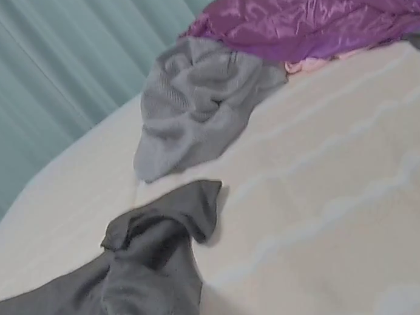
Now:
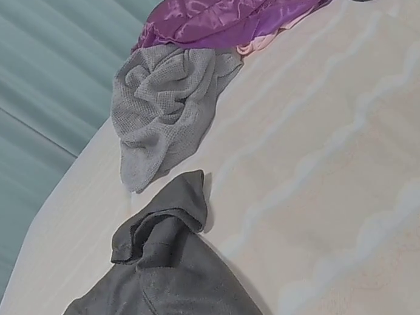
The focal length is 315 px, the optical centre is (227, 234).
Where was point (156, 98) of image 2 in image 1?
[191, 92]
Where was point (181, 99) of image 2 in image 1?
[217, 101]
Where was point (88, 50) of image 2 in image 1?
[131, 25]
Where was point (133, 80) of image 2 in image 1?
[173, 67]
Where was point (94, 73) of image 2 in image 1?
[130, 48]
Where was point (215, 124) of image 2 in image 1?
[245, 136]
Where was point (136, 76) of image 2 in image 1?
[177, 64]
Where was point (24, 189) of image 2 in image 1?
[32, 144]
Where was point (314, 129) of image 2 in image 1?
[352, 172]
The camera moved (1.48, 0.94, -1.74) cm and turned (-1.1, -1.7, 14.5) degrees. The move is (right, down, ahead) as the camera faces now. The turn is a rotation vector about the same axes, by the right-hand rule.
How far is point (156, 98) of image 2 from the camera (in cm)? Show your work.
Match in image 1: (191, 92)
Lens distortion: too large to triangulate
Depth by eye ≈ 35.0 cm
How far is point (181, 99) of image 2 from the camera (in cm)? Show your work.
Match in image 1: (217, 101)
Lens distortion: too large to triangulate
Depth by eye ≈ 37.5 cm
